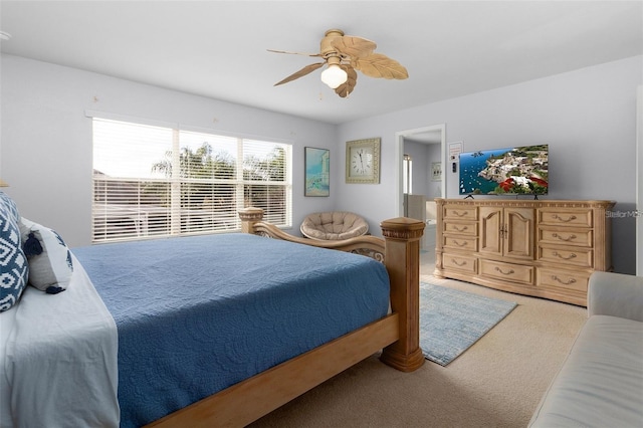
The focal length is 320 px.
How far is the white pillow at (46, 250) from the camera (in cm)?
121.3
